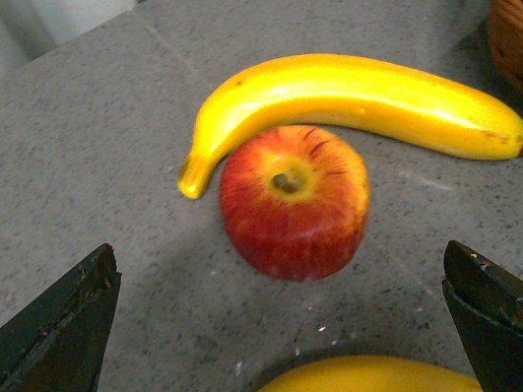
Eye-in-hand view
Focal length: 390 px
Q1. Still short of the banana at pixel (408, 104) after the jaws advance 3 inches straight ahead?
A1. yes

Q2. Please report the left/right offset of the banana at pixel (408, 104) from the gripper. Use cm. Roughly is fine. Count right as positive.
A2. 9

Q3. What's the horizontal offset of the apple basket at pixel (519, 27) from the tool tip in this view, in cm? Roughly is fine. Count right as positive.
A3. 14

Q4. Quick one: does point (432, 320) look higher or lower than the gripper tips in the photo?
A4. lower

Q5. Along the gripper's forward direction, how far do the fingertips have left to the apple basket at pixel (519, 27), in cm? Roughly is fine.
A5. 13

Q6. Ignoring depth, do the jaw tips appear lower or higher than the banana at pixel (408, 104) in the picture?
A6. lower

